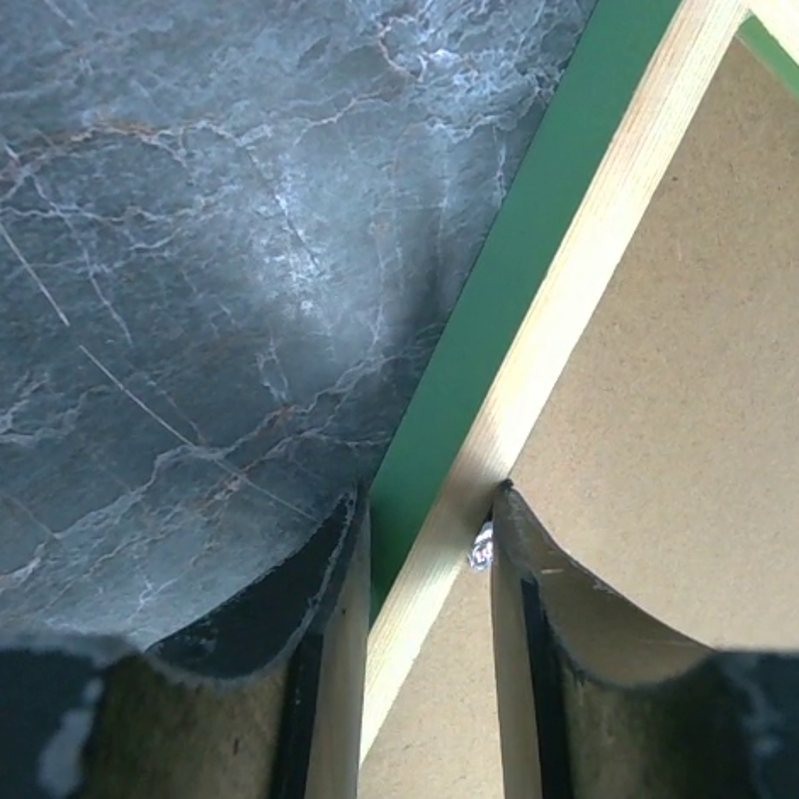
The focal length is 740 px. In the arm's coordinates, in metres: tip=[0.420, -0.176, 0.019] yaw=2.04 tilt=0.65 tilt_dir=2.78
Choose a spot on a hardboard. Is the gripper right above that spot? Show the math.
Hardboard: pixel (793, 466)
Where the gripper would land: (432, 501)
Error right in the image ≈ 0.124 m
Error up in the image ≈ -0.028 m (as if seen from straight overhead; perspective puts the point's pixel above the landing spot)
Image right, in the arm's axes = (cos(yaw), sin(yaw)) = (cos(2.04), sin(2.04)) = (-0.452, 0.892)
Image up, in the arm's axes = (-sin(yaw), cos(yaw)) = (-0.892, -0.452)
Move = error right × image right + error up × image up = 0.124 × (-0.452, 0.892) + (-0.028) × (-0.892, -0.452) = (-0.031, 0.123) m
Goal = tip + move = (0.420, -0.176) + (-0.031, 0.123) = (0.389, -0.053) m
Distance to move = √((-0.031)² + 0.123²) = 0.127 m
Lined up (within 0.02 m)? 0.127 ≥ 0.02, so no
